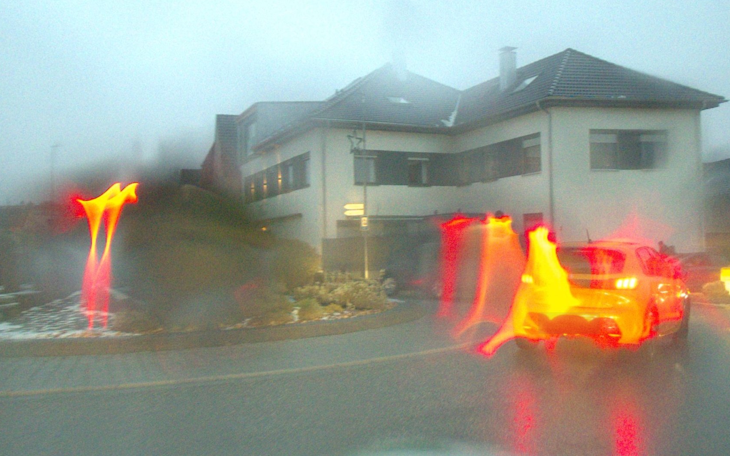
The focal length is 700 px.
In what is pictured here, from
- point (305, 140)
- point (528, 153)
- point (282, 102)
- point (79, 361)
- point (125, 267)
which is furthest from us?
point (282, 102)

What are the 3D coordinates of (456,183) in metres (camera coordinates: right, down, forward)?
(4.88, -2.26, 37.27)

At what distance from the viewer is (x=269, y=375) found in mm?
7491

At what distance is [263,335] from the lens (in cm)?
981

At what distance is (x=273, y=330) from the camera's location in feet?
32.9

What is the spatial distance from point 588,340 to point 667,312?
145 cm

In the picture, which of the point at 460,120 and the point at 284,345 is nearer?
the point at 284,345

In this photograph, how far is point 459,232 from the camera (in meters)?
37.3

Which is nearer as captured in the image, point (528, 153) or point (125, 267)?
point (125, 267)

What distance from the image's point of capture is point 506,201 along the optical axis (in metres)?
33.2

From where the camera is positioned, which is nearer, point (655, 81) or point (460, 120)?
point (655, 81)

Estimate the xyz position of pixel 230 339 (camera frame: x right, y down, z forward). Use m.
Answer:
(-1.84, 1.44, 9.49)

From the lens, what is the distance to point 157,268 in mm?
13129

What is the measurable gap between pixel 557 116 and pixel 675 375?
23878 mm

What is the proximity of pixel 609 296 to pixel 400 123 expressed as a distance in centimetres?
2788

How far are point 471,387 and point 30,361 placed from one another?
5108 mm

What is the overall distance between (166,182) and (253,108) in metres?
18.3

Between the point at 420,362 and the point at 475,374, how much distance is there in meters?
0.88

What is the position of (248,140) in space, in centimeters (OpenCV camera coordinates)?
(-781, -559, 4663)

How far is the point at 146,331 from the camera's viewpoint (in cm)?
949

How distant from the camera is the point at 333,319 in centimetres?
1108

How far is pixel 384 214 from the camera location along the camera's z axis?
35492 mm

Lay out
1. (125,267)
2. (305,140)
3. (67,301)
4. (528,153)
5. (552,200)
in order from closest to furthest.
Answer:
(67,301) < (125,267) < (552,200) < (528,153) < (305,140)
